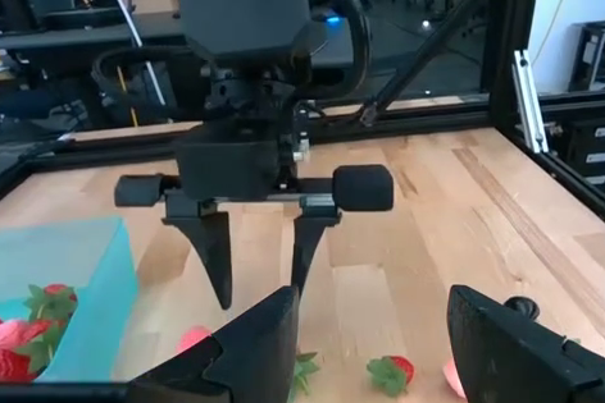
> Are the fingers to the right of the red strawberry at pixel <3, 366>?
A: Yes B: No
A
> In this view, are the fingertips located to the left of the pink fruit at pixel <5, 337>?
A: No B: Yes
A
